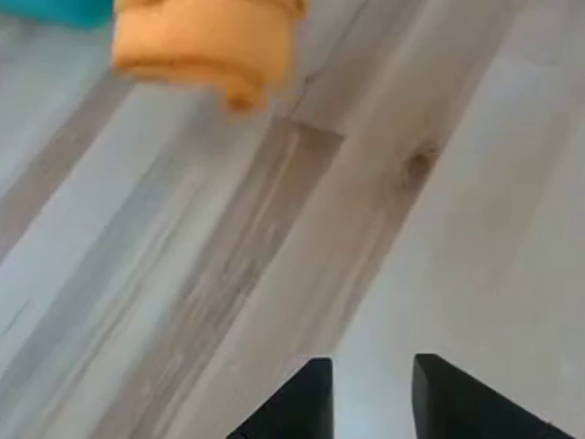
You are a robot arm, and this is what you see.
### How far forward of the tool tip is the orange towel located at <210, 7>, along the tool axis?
13.1 cm

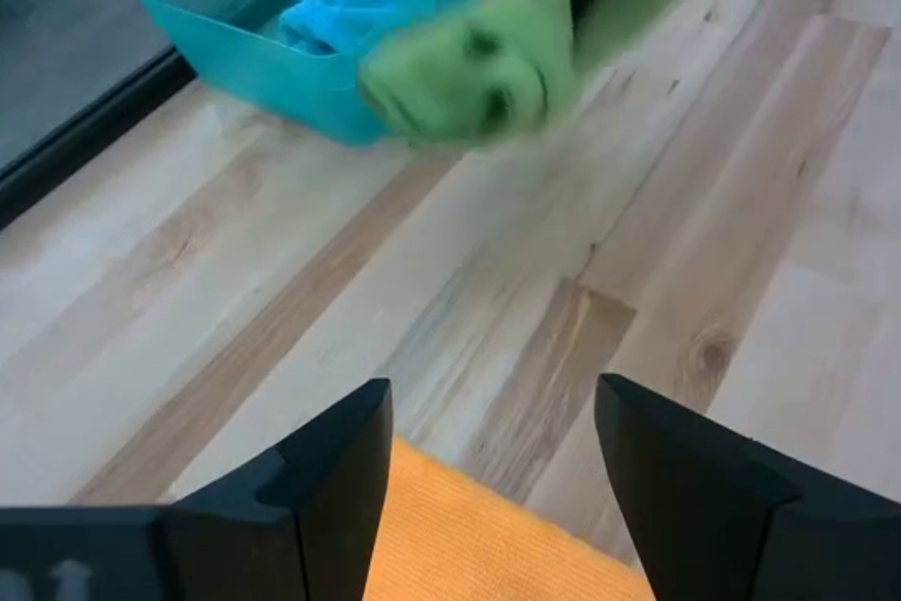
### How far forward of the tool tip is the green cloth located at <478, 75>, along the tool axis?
11.5 cm

